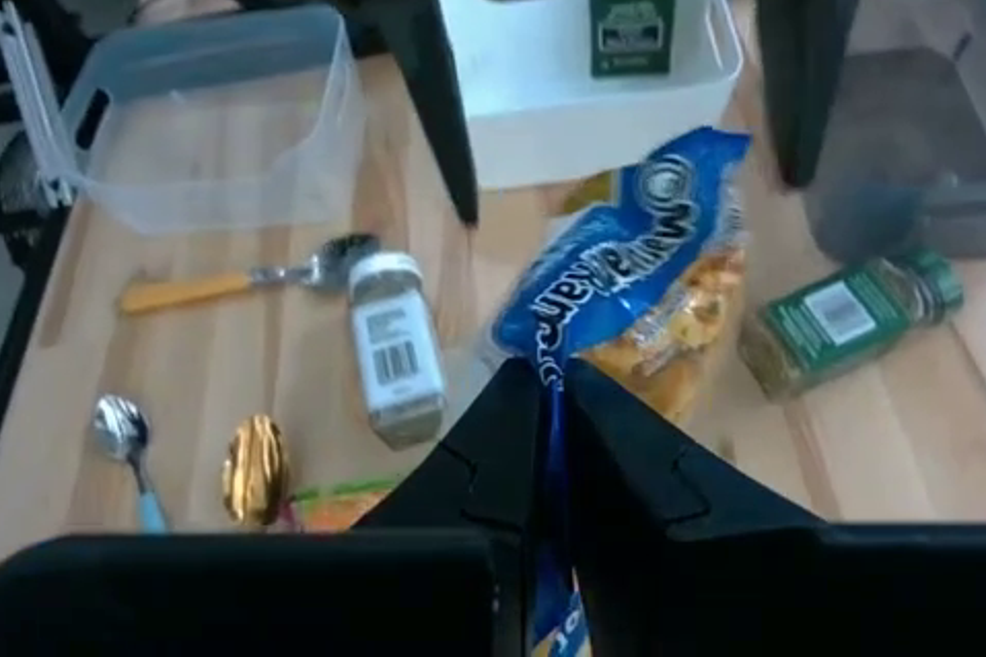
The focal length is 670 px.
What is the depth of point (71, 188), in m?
0.535
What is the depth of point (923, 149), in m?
0.433
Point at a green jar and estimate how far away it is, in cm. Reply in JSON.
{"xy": [859, 318], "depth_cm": 33.9}
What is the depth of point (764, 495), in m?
0.063
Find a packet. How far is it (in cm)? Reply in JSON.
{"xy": [554, 388], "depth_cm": 9.7}
